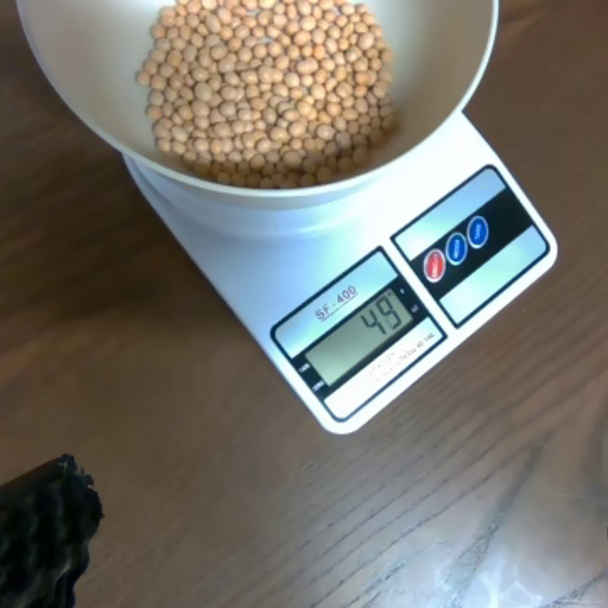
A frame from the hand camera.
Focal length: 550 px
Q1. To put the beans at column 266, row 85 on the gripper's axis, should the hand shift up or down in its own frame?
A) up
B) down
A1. A

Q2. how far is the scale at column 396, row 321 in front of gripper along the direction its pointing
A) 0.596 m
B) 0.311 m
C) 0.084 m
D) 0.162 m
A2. D

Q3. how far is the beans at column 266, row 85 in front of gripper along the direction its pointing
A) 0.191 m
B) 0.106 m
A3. A

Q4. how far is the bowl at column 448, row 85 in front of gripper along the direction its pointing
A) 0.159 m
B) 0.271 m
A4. A

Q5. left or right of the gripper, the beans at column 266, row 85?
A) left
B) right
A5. A

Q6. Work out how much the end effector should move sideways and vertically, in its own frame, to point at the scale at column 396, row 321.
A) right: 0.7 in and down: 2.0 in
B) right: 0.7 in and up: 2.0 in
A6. A

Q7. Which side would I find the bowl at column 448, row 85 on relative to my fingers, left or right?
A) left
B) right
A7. B

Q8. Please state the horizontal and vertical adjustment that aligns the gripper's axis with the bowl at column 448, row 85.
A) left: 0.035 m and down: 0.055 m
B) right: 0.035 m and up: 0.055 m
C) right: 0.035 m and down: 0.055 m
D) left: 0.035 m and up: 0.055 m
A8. B

